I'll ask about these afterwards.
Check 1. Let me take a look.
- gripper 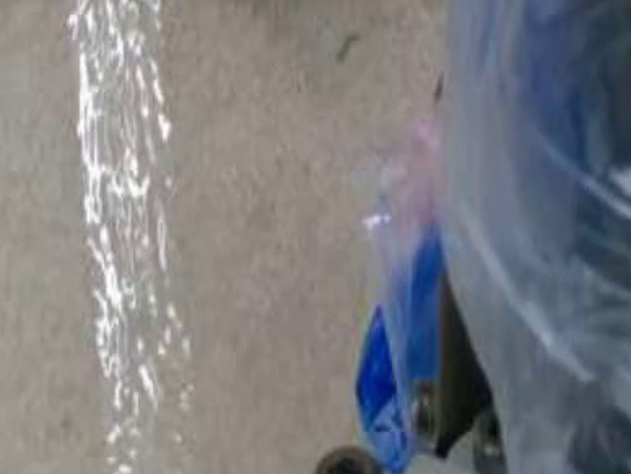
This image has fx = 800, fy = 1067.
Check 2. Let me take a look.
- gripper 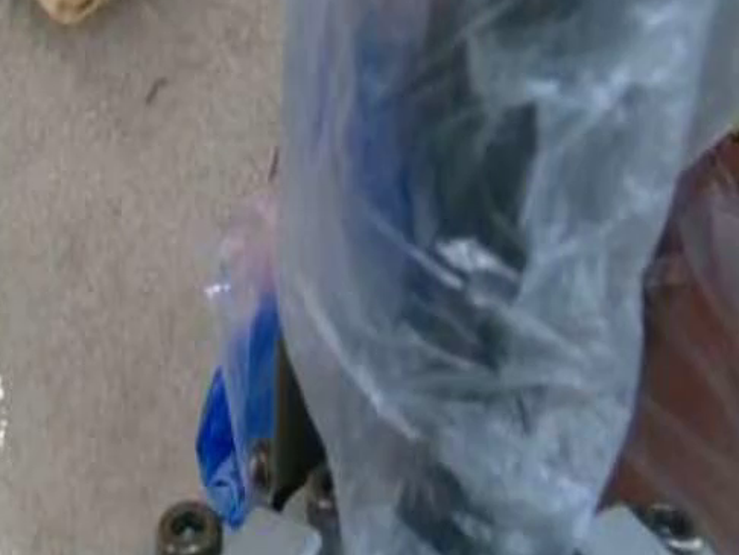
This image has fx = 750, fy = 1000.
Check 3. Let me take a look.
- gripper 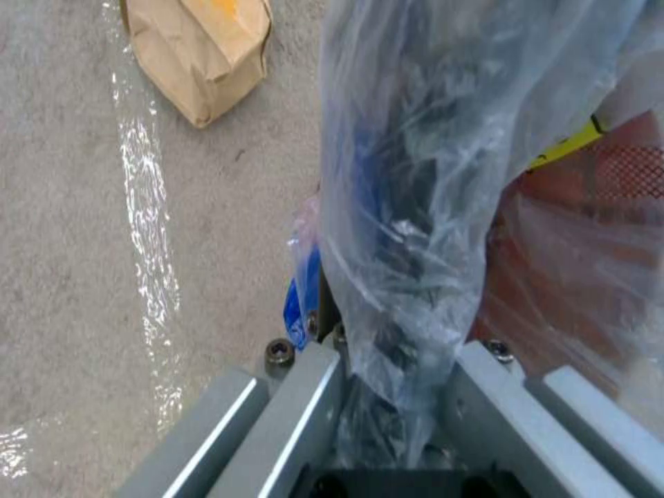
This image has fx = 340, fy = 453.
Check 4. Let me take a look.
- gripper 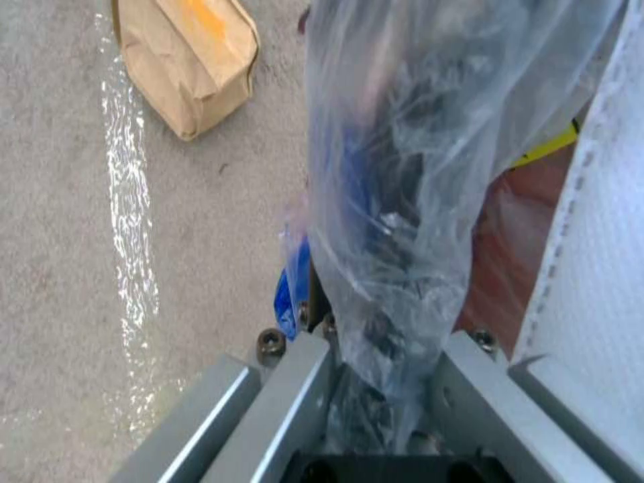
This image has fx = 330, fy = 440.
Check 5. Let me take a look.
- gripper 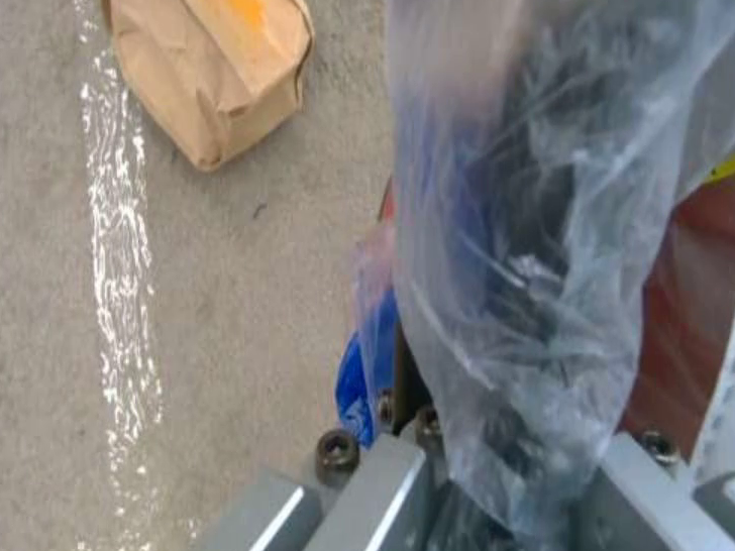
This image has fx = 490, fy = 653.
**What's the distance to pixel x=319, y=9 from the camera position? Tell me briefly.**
The scene depth at pixel x=319, y=9 is 0.451 metres.

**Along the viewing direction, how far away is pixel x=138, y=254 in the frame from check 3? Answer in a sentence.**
Measured from the camera, pixel x=138, y=254 in the frame from check 3 is 0.382 metres away.

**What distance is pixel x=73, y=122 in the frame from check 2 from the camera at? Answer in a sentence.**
Pixel x=73, y=122 in the frame from check 2 lies at roughly 0.360 metres from the camera.

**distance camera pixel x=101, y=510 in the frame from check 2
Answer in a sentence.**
The distance from the camera to pixel x=101, y=510 in the frame from check 2 is 0.372 metres.

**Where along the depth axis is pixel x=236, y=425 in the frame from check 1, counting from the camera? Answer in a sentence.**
The distance between the lens and pixel x=236, y=425 in the frame from check 1 is 0.408 metres.

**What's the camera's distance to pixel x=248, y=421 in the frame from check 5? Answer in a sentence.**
Pixel x=248, y=421 in the frame from check 5 has a depth from the camera of 0.435 metres.

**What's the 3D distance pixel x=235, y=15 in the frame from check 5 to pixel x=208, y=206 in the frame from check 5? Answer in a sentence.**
Measured point to point, pixel x=235, y=15 in the frame from check 5 and pixel x=208, y=206 in the frame from check 5 are 0.123 metres apart.

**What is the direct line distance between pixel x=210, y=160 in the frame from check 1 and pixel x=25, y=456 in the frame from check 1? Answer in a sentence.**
The Euclidean distance from pixel x=210, y=160 in the frame from check 1 to pixel x=25, y=456 in the frame from check 1 measures 0.135 metres.

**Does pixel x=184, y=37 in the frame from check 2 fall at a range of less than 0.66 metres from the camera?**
yes

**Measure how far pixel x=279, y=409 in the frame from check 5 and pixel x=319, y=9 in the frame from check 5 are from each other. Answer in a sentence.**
Pixel x=279, y=409 in the frame from check 5 and pixel x=319, y=9 in the frame from check 5 sit about 0.268 metres from each other.

